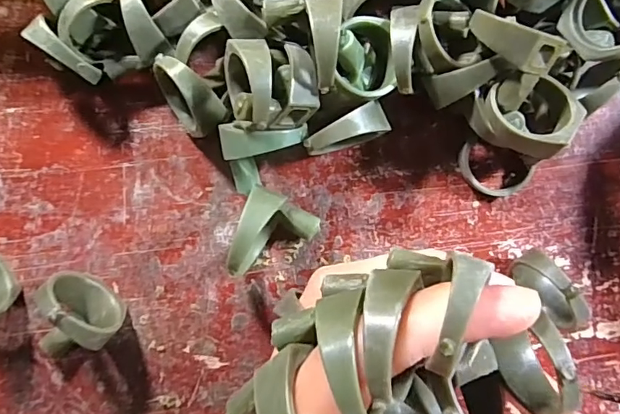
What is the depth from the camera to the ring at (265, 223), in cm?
15.5
